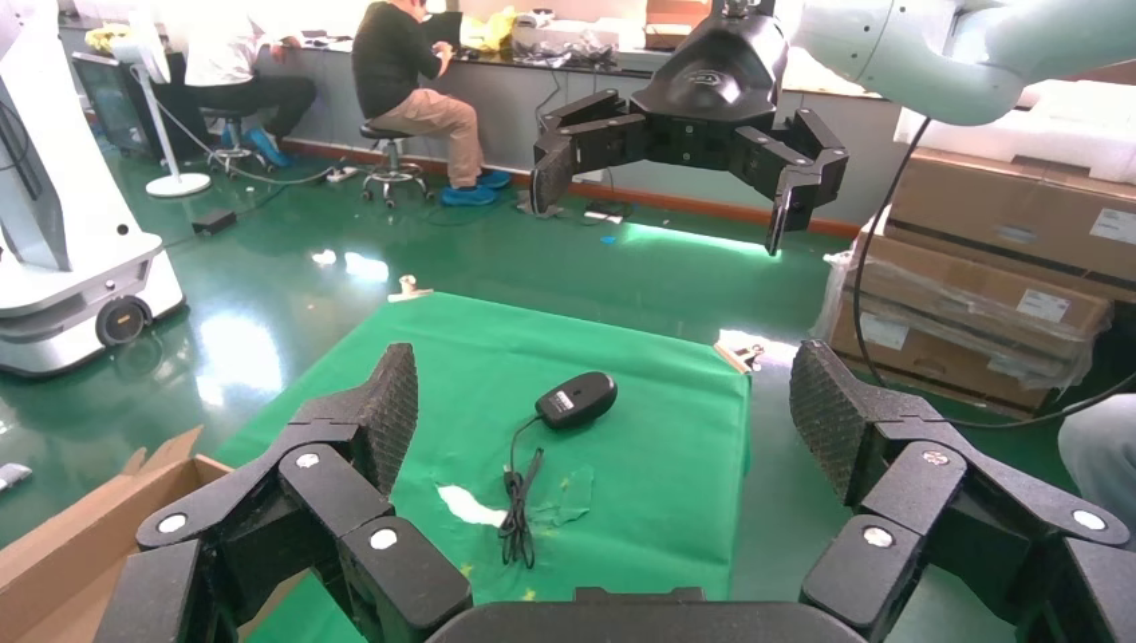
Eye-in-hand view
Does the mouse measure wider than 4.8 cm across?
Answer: yep
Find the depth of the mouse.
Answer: roughly 73.7 cm
